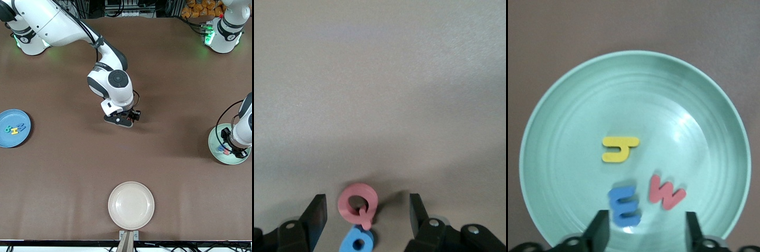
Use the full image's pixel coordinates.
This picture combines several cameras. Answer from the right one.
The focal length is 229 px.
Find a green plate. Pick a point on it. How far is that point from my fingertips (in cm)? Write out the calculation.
Where the fingertips would meet: pixel (647, 229), depth ≈ 16.4 cm
Green plate: pixel (706, 135), depth ≈ 21.9 cm
Ahead = object depth - fingertip depth = 21.9 - 16.4 = 5.5 cm
Right of the fingertips ≈ 5.4 cm
Down from the fingertips ≈ -7.0 cm
Total distance = √(ahead² + right² + down²) = √(5.5² + 5.4² + (-7.0)²) = 10.4 cm
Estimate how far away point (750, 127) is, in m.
0.227
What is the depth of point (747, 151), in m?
0.198
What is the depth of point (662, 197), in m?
0.213
